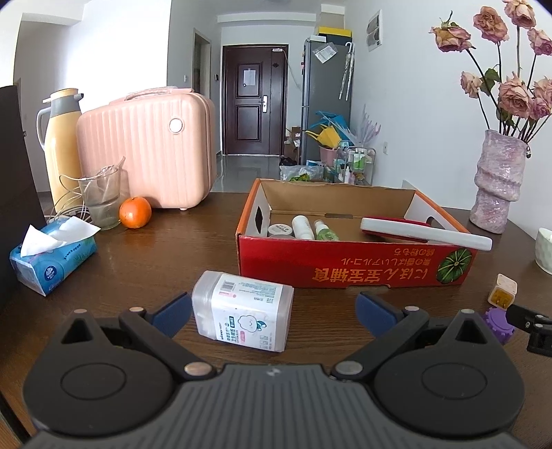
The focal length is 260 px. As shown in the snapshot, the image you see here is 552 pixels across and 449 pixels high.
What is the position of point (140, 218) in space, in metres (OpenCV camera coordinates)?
(-0.244, -0.021, 0.426)

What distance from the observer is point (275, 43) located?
367.6 centimetres

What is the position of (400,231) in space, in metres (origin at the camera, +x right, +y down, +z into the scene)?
(0.186, 0.002, 0.352)

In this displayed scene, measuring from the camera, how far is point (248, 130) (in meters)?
4.500

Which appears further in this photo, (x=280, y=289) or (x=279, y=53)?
(x=279, y=53)

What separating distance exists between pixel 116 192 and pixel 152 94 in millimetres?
226

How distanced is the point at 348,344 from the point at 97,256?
38.9cm

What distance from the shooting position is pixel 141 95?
1.516 feet

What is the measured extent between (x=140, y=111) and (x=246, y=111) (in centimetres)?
439.2

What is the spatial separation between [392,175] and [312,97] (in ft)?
5.286

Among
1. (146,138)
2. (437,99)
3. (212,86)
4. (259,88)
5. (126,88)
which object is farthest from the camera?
(259,88)

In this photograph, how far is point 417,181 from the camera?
1272 millimetres

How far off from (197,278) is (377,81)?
7.093 ft

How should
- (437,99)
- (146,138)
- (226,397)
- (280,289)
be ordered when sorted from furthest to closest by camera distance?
(437,99), (146,138), (280,289), (226,397)

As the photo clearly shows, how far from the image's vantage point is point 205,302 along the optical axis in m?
0.204

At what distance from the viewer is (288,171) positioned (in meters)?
2.795

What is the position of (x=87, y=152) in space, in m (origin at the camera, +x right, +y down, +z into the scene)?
(-0.400, -0.167, 0.425)

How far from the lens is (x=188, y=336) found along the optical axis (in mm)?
236

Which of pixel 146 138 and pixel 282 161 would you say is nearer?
pixel 146 138

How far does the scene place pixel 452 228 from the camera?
0.344 metres

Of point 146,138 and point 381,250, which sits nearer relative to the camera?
point 381,250

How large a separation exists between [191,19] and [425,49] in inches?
113.90

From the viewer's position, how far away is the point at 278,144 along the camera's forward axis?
459.1cm
